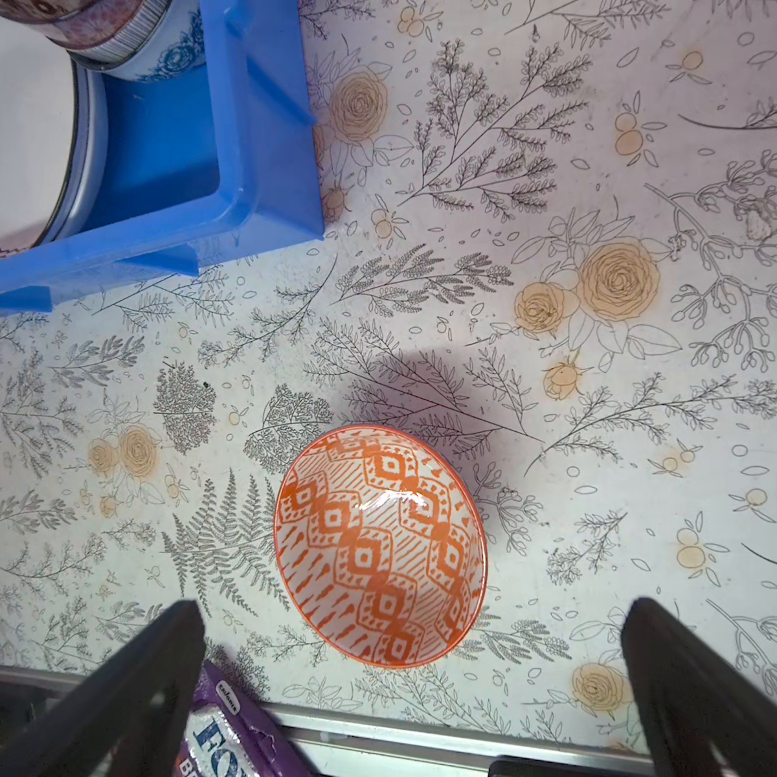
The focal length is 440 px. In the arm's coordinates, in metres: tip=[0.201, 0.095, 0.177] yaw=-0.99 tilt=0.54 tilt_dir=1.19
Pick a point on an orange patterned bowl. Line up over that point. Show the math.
Orange patterned bowl: pixel (379, 535)
Where the gripper would land: (504, 461)
Gap right in the image ≈ -0.075 m
Gap up in the image ≈ -0.047 m
Image right, in the arm's axes = (cos(yaw), sin(yaw)) = (cos(-0.99), sin(-0.99)) = (0.549, -0.836)
Image up, in the arm's axes = (-sin(yaw), cos(yaw)) = (0.836, 0.549)
Move = gap right · image right + gap up · image up = -0.075 · (0.549, -0.836) + (-0.047) · (0.836, 0.549) = (-0.080, 0.037) m
Target = tip + move = (0.201, 0.095) + (-0.080, 0.037) = (0.121, 0.132) m
Length of the move = √((-0.080)² + 0.037²) = 0.088 m
Already lined up (within 0.02 m)? 0.088 ≥ 0.02, so no
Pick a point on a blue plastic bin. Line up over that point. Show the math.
Blue plastic bin: pixel (181, 152)
Where the gripper would land: (504, 461)
Gap right in the image ≈ -0.223 m
Gap up in the image ≈ 0.193 m
Image right, in the arm's axes = (cos(yaw), sin(yaw)) = (cos(-0.99), sin(-0.99)) = (0.549, -0.836)
Image up, in the arm's axes = (-sin(yaw), cos(yaw)) = (0.836, 0.549)
Move = gap right · image right + gap up · image up = -0.223 · (0.549, -0.836) + 0.193 · (0.836, 0.549) = (0.039, 0.292) m
Target = tip + move = (0.201, 0.095) + (0.039, 0.292) = (0.240, 0.387) m
Length of the move = √(0.039² + 0.292²) = 0.295 m
Already lined up (within 0.02 m)? 0.295 ≥ 0.02, so no
